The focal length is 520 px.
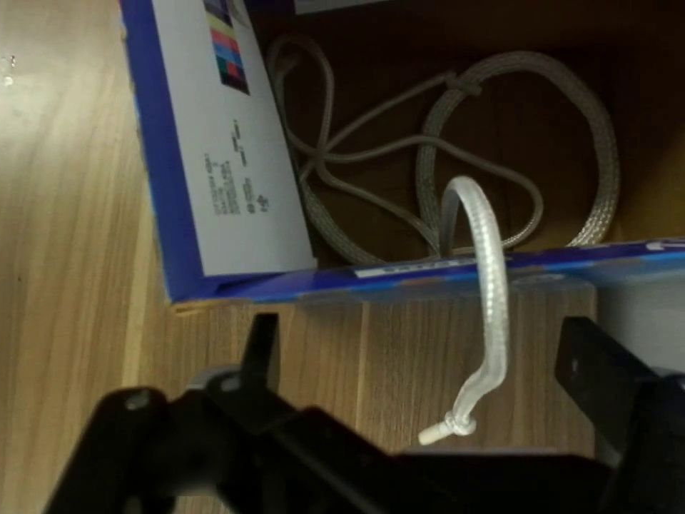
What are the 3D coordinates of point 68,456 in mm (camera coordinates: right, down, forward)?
(-191, 139, 356)

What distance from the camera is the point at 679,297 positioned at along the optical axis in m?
0.359

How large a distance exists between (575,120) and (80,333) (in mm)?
380

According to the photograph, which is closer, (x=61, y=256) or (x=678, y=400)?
(x=678, y=400)

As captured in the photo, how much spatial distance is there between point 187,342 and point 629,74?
1.135ft

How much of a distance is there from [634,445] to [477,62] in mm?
338

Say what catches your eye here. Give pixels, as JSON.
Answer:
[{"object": "string", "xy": [496, 300]}, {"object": "blue box", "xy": [166, 178]}]

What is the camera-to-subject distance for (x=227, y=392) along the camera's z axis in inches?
4.34

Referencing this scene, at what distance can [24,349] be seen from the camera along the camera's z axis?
36.2cm

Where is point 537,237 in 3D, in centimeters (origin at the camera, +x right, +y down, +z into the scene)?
(13.5, -1.4, 36.9)

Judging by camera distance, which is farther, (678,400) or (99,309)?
(99,309)

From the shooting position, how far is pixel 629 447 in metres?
0.090

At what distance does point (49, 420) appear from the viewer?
0.358 m

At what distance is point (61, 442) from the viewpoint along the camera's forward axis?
357mm

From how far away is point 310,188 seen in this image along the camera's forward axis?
1.226 feet

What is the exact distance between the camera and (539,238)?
368 millimetres

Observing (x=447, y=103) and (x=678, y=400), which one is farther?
(x=447, y=103)

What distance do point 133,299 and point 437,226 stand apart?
0.221 metres
